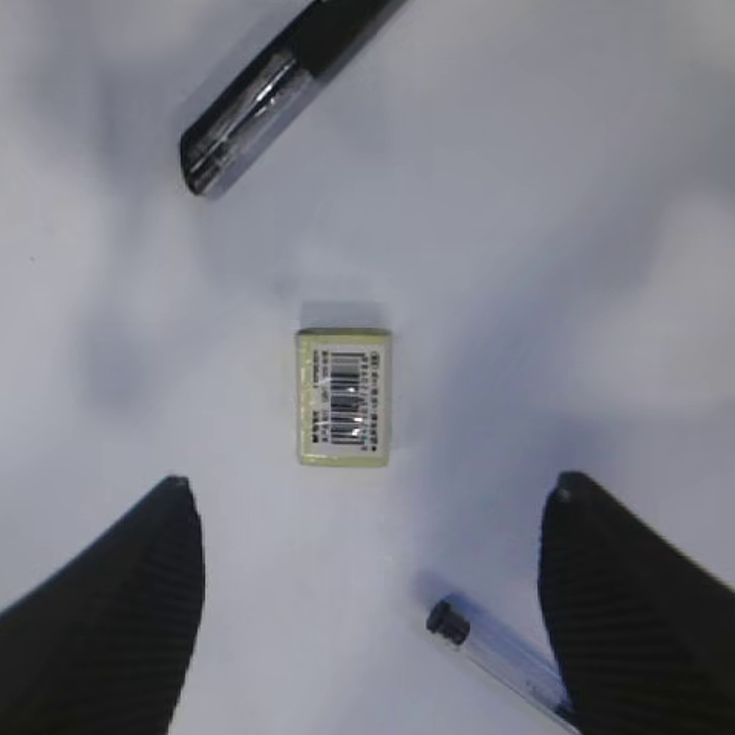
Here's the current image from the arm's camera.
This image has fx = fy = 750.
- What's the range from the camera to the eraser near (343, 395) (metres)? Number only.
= 0.174
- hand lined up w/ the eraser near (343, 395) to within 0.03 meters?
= Yes.
